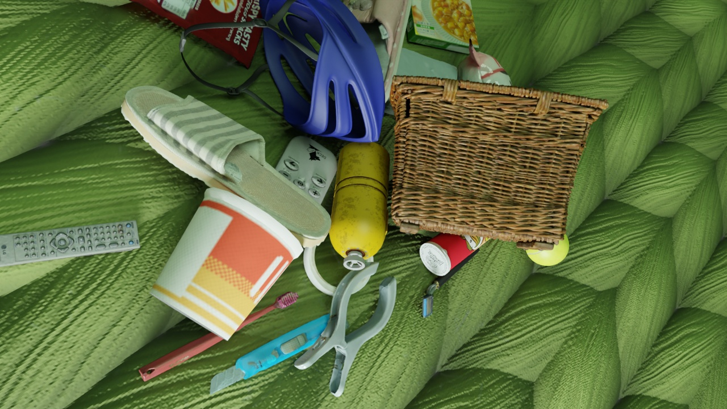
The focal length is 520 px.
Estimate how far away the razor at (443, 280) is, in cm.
74.6
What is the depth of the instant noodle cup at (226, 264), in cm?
55.7
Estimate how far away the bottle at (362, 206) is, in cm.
65.9
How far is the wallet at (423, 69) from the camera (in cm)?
78.4
